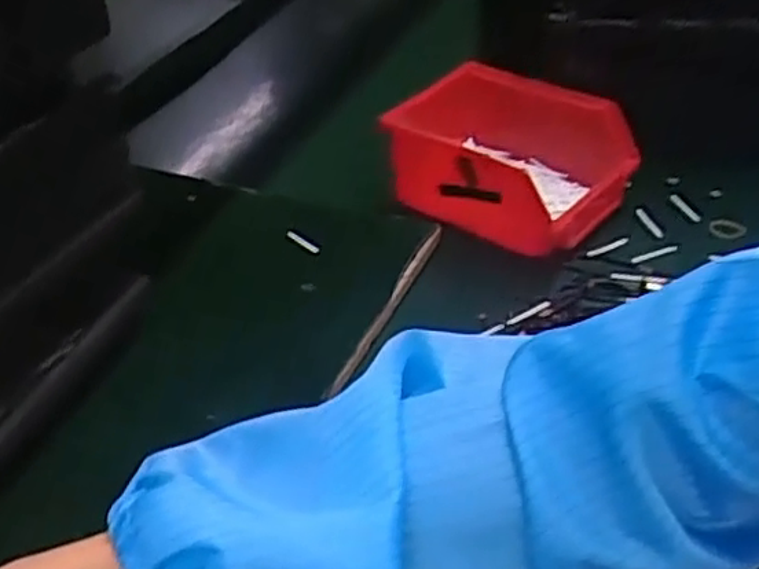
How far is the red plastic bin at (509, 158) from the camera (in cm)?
57.7
